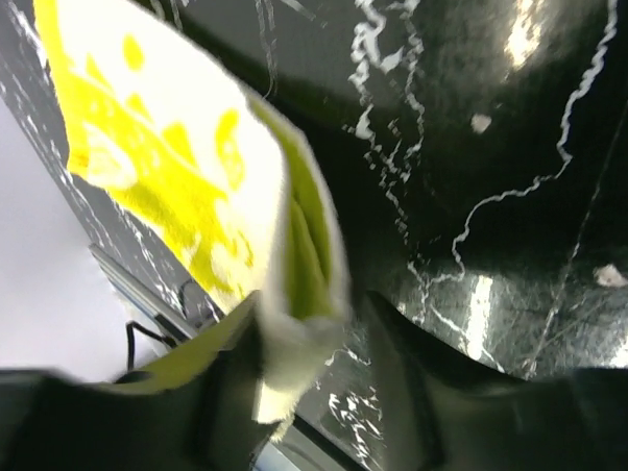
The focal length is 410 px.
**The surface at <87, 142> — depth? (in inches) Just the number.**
10

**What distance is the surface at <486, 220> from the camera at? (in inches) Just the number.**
4

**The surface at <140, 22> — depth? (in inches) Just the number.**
6

